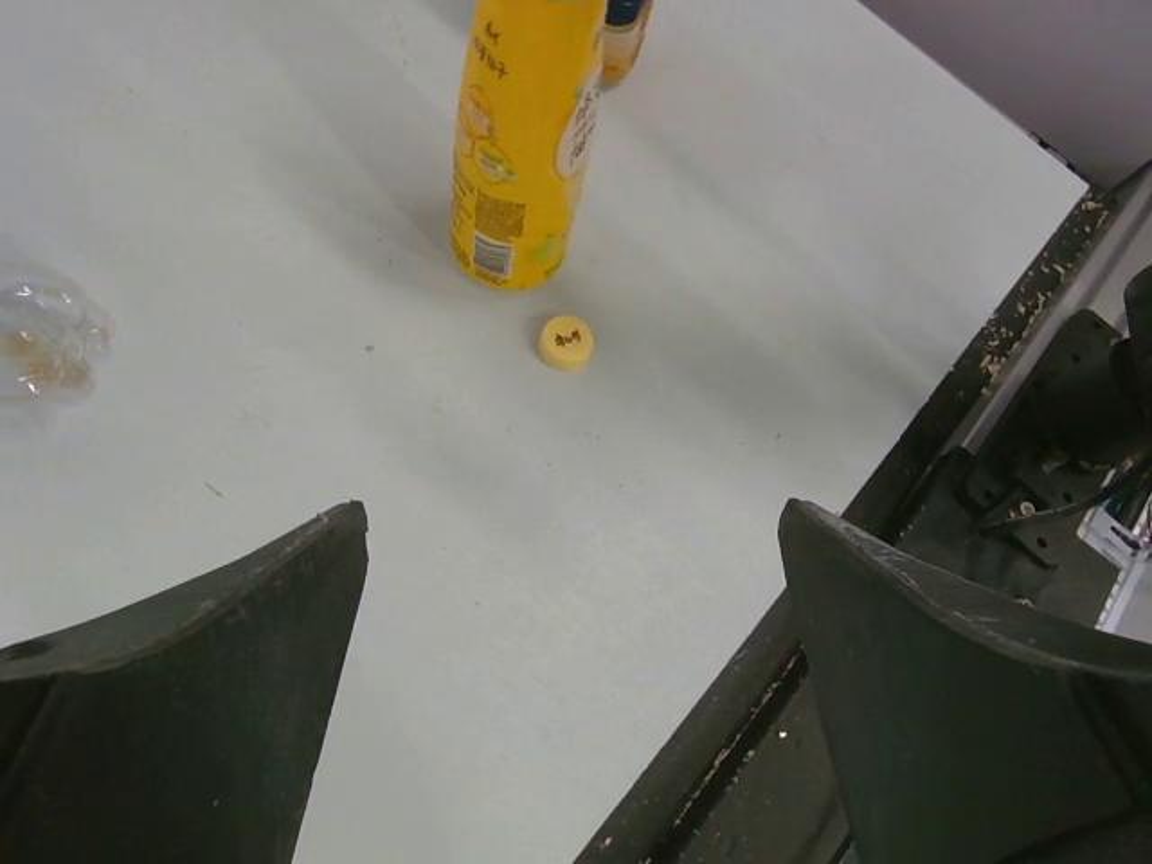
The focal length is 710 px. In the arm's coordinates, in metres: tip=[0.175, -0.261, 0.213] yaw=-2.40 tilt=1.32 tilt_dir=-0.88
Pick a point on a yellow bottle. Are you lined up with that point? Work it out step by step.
Yellow bottle: at (530, 90)
Going straight down, the gripper lands at: (488, 655)
Error right in the image: about -0.006 m (measured in the arm's xy plane; from this camera angle, the point appears right of the landing spot)
Error up in the image: about 0.206 m
Image right, in the arm's axes = (cos(yaw), sin(yaw)) = (cos(-2.40), sin(-2.40)) = (-0.737, -0.675)
Image up, in the arm's axes = (-sin(yaw), cos(yaw)) = (0.675, -0.737)
Move = error right * image right + error up * image up = -0.006 * (-0.737, -0.675) + 0.206 * (0.675, -0.737) = (0.143, -0.148) m
New position = tip + move = (0.175, -0.261) + (0.143, -0.148) = (0.318, -0.409) m
Distance to move = sqrt(0.143^2 + (-0.148)^2) = 0.206 m
Lined up (within 0.02 m)? 0.206 >= 0.02, so no
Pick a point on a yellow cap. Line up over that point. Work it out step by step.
Yellow cap: at (566, 337)
Going straight down, the gripper lands at: (488, 655)
Error right in the image: about 0.034 m
Error up in the image: about 0.171 m
Image right, in the arm's axes = (cos(yaw), sin(yaw)) = (cos(-2.40), sin(-2.40)) = (-0.737, -0.675)
Image up, in the arm's axes = (-sin(yaw), cos(yaw)) = (0.675, -0.737)
Move = error right * image right + error up * image up = 0.034 * (-0.737, -0.675) + 0.171 * (0.675, -0.737) = (0.090, -0.149) m
New position = tip + move = (0.175, -0.261) + (0.090, -0.149) = (0.265, -0.410) m
Distance to move = sqrt(0.090^2 + (-0.149)^2) = 0.174 m
Lined up to begin with (within 0.02 m)? 0.174 >= 0.02, so no
